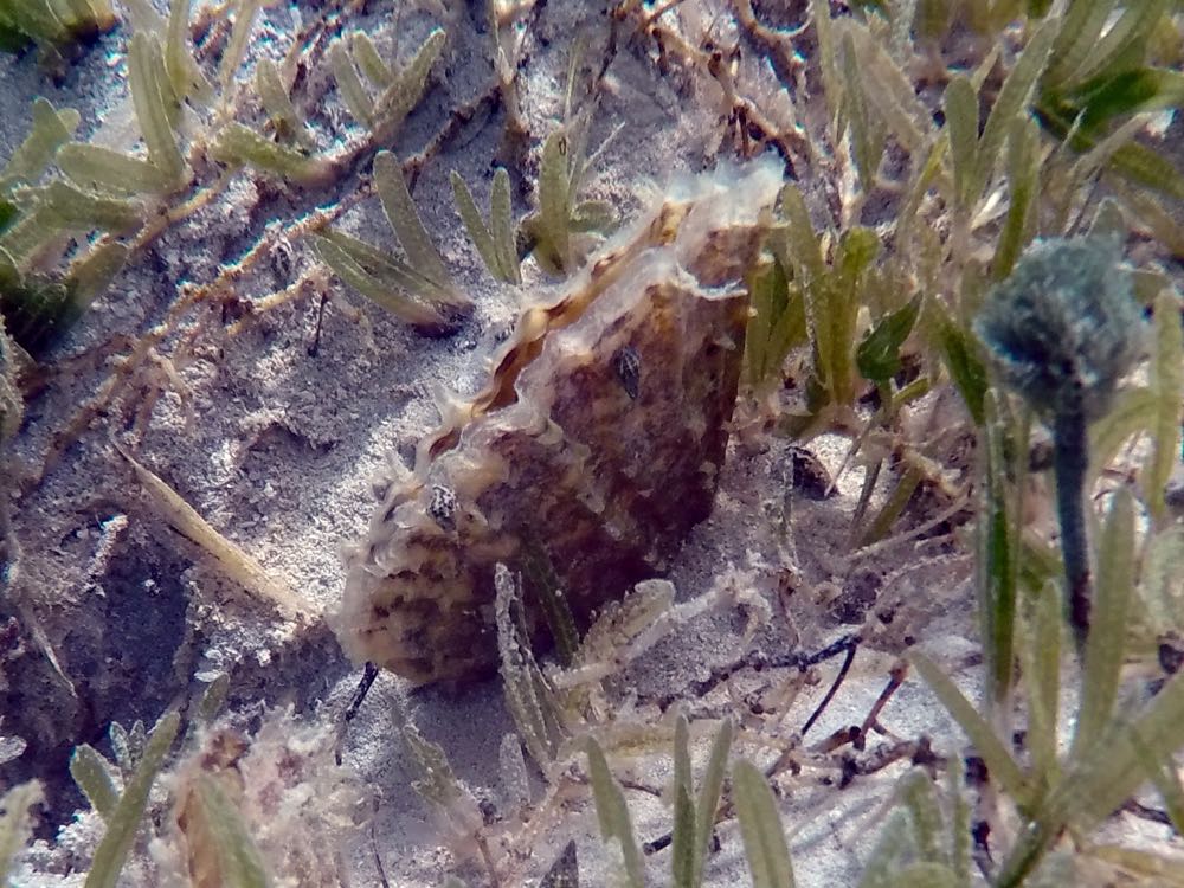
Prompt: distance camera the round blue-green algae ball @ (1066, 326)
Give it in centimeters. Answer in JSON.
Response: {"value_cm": 19.2}

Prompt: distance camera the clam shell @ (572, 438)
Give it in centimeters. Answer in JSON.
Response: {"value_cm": 26.8}

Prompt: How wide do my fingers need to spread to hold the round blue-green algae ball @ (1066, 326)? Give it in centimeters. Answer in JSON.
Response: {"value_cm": 2.9}

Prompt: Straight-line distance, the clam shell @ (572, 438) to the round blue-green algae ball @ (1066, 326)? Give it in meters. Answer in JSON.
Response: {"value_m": 0.113}

